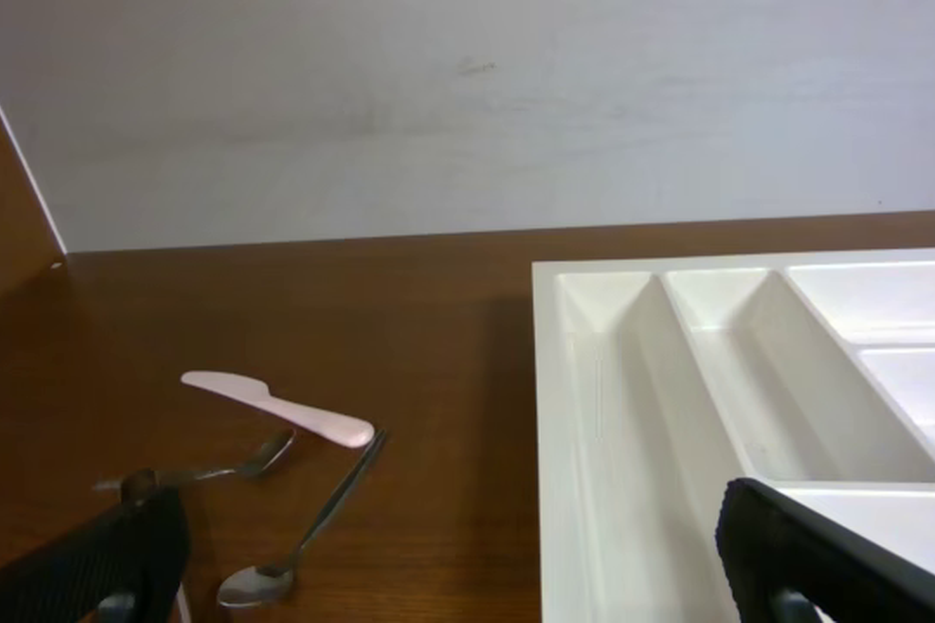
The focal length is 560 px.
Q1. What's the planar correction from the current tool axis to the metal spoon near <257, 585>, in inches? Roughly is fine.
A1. left: 4 inches, down: 6 inches

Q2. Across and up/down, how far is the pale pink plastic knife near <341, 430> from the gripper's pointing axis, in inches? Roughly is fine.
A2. left: 3 inches, down: 6 inches

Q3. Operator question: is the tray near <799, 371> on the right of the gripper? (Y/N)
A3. Y

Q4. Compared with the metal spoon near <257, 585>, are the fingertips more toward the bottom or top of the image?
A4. top

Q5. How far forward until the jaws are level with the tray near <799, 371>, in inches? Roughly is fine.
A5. about 9 inches

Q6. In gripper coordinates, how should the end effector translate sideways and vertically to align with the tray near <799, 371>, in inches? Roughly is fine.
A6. right: 8 inches, down: 5 inches

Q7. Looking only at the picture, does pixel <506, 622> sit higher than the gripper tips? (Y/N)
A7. N

